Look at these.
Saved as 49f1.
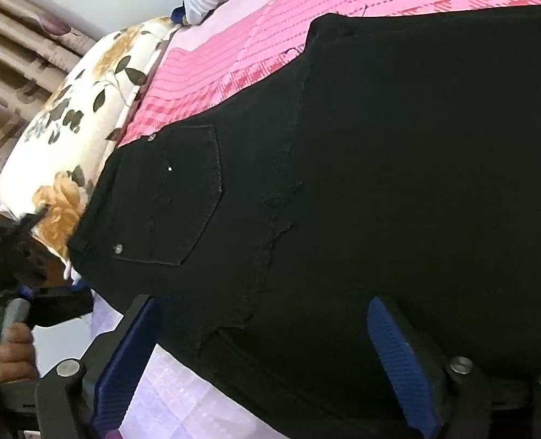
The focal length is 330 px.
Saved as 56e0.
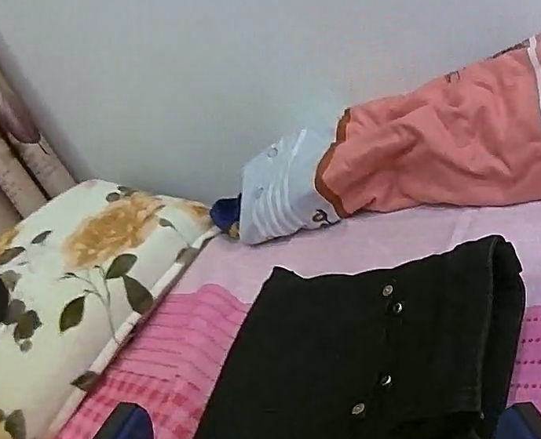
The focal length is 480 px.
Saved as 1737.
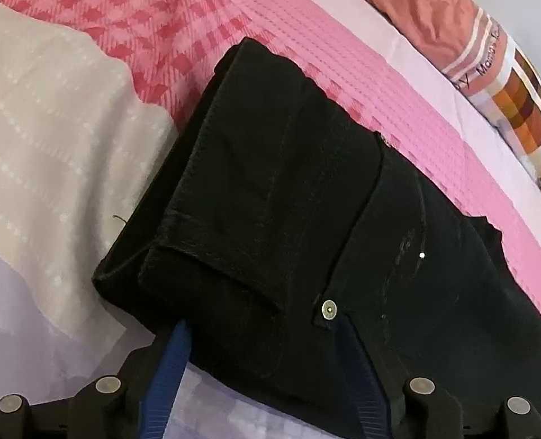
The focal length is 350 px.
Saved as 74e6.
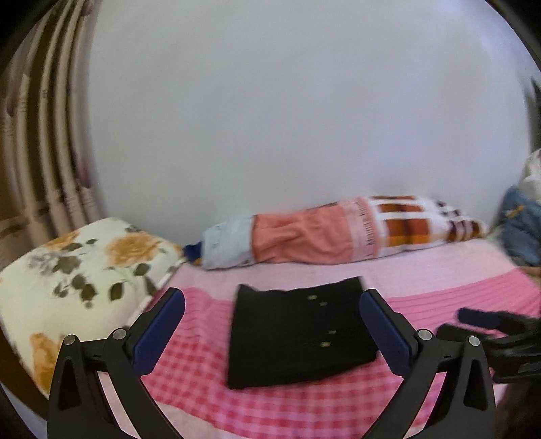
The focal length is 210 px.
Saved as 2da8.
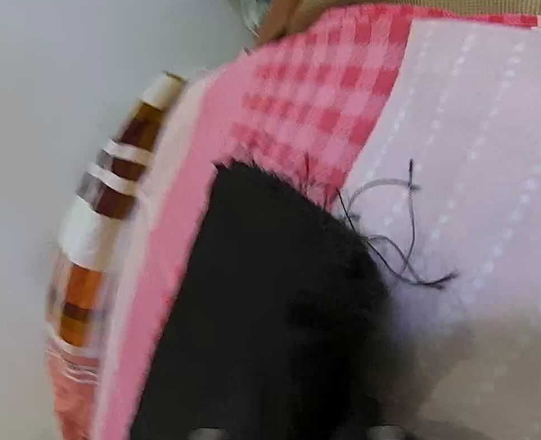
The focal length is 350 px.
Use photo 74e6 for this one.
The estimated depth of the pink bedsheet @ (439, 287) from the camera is 38.4 cm.
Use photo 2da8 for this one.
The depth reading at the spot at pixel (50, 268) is 70.1 cm.
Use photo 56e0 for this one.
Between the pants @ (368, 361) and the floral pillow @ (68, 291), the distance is 50.9 cm.
